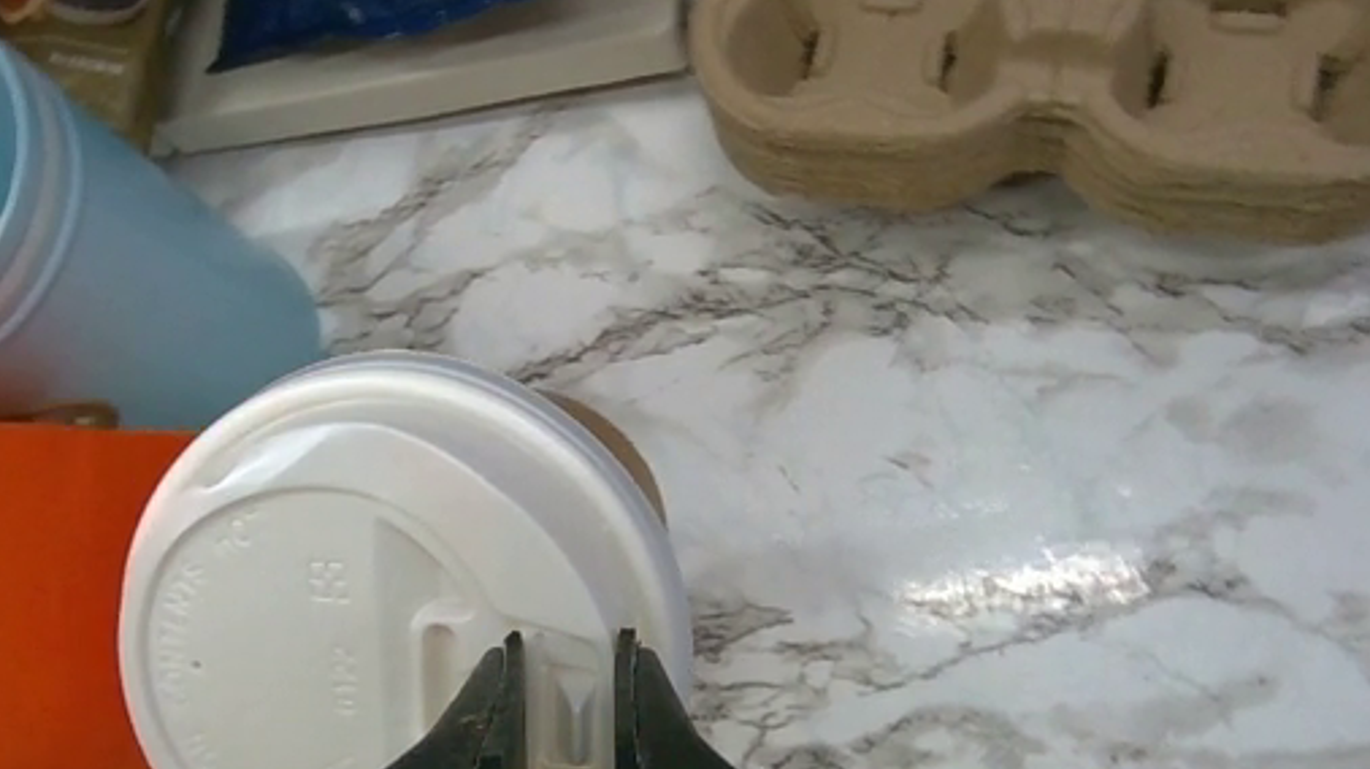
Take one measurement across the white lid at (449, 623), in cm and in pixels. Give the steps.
True size ≈ 8.5 cm
Opposite edges: (125, 580), (688, 656)
Size in pixels = √((688 - 125)² + (656 - 580)²) = 568 px
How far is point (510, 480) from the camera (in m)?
0.14
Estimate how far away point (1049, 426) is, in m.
0.36
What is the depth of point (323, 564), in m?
0.15
